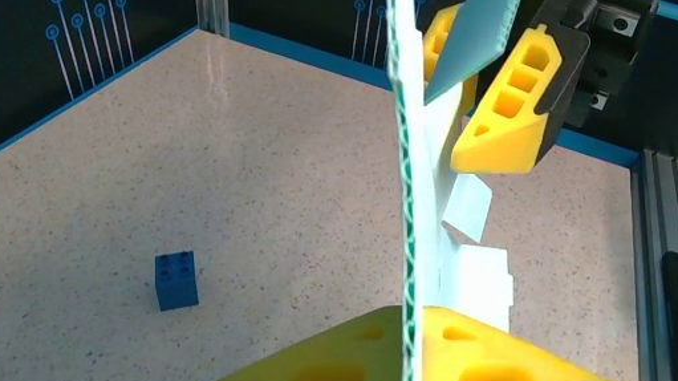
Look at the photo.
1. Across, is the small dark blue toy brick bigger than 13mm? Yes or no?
yes
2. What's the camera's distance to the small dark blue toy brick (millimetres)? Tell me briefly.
Depth: 442mm.
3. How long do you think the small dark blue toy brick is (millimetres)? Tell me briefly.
47mm.
